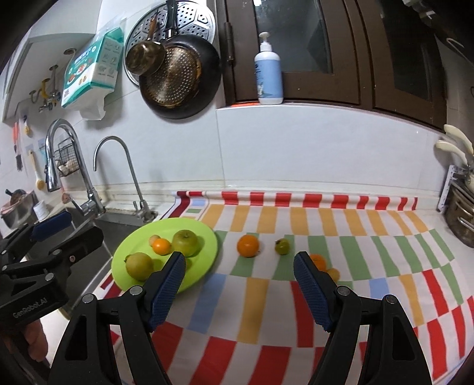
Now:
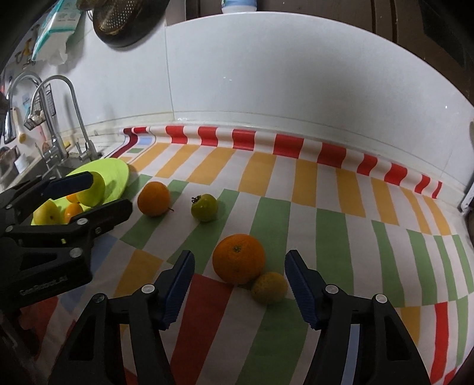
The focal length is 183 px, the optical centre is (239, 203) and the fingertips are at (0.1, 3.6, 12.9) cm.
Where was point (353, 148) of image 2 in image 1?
[352, 193]
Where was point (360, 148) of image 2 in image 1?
[356, 192]
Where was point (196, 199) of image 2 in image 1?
[277, 242]
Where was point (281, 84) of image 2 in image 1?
[305, 159]
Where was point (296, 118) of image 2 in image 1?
[315, 180]
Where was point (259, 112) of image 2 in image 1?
[291, 179]
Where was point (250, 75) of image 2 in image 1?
[285, 154]
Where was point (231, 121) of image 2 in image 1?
[271, 186]
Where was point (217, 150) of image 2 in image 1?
[265, 208]
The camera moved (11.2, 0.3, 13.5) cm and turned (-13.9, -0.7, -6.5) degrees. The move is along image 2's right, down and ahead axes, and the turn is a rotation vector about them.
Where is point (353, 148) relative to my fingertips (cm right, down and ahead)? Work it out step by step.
Same point in image 1: (352, 193)
Lens distortion: too large to triangulate
Estimated depth ~ 24.5 cm
Right of the camera ~ 18.6 cm
Down from the camera ~ -9.0 cm
From the fingertips = (right, down, depth) - fingertips = (18.6, -9.0, 24.5) - (0.1, 3.6, 12.9) = (18.5, -12.6, 11.6) cm
Between the fingers? no
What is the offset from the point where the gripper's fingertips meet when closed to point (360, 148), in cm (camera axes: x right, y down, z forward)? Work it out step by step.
Same point in image 1: (356, 192)
Lens distortion: too large to triangulate
Estimated depth ~ 24.6 cm
Right of the camera ~ 20.1 cm
Down from the camera ~ -9.2 cm
From the fingertips = (right, down, depth) - fingertips = (20.1, -9.2, 24.6) - (0.1, 3.6, 12.9) = (20.0, -12.8, 11.7) cm
Between the fingers? no
